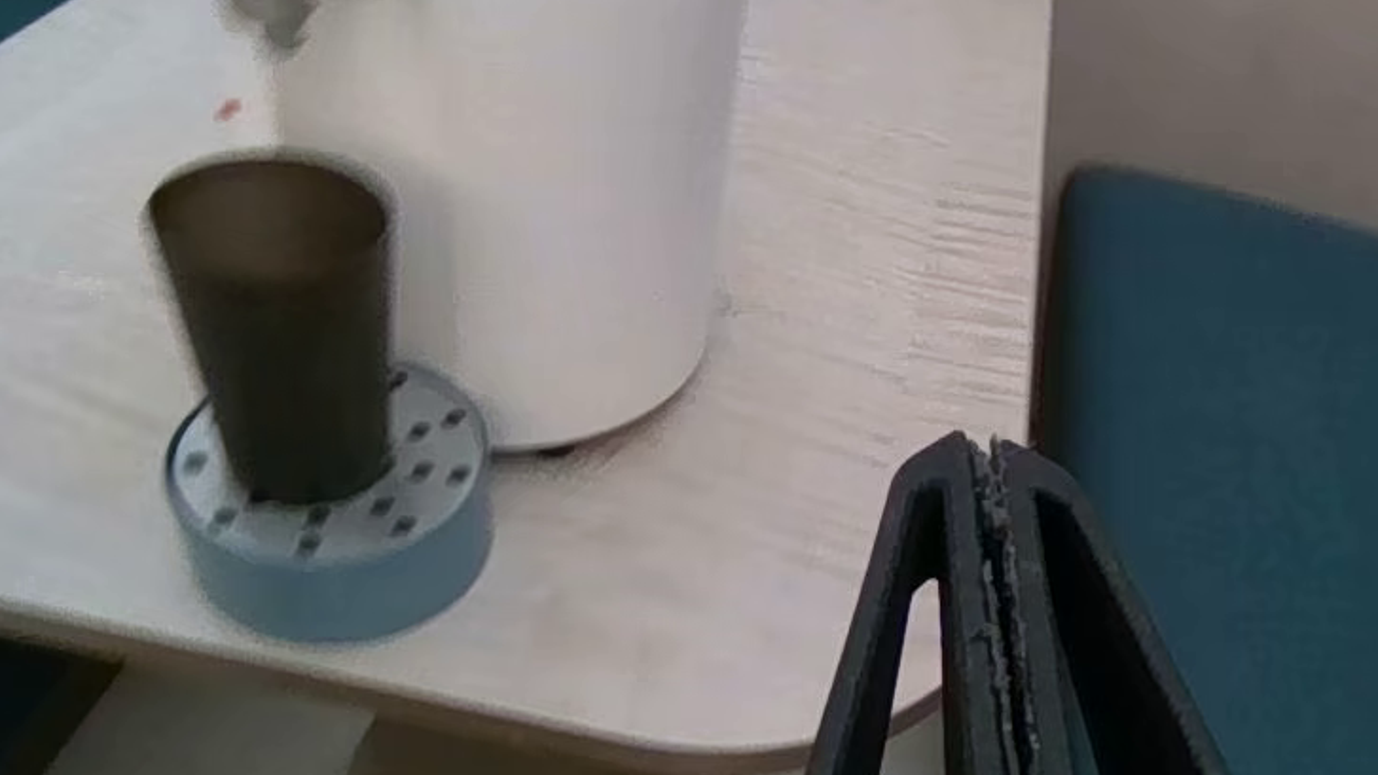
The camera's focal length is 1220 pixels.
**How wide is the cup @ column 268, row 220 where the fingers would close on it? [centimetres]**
6.5 centimetres

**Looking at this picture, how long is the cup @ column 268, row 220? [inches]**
5.0 inches

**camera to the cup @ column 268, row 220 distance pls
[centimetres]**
42.8 centimetres

